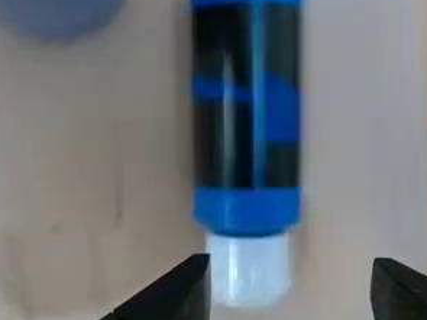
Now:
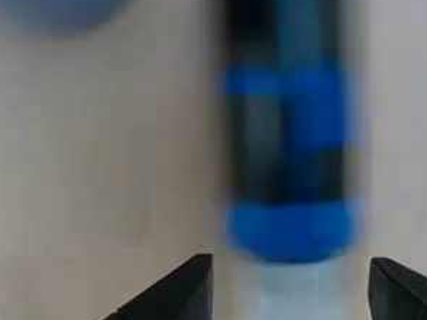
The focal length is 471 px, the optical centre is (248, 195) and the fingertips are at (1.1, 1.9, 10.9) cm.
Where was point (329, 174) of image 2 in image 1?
[286, 167]
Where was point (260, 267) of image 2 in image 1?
[227, 241]
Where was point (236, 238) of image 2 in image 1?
[204, 215]
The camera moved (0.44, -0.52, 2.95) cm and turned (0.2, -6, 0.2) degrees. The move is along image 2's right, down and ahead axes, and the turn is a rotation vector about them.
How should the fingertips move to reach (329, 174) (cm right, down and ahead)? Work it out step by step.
In image 1: (286, 167)
Lens distortion: small
Corrected for the turn = (286, 167) rotated by (-0.2, 6, -0.2) degrees = (336, 168)
Shift in x = 336 - 329 = 7 px, too small to triangulate
Depth: about 10.6 cm
Right of the camera = (x - centre x) * depth / focal length = (329 - 248) * 10.6 / 471 = 1.8 cm
Down from the camera = (y - centre y) * depth / focal length = (174 - 195) * 10.6 / 471 = -0.5 cm
From the fingertips = (right, down, depth) - fingertips = (1.8, -0.5, 10.6) - (1.1, 1.9, 10.9) = (0.7, -2.4, -0.3) cm
If I closed now, would that point be between the fingertips? no
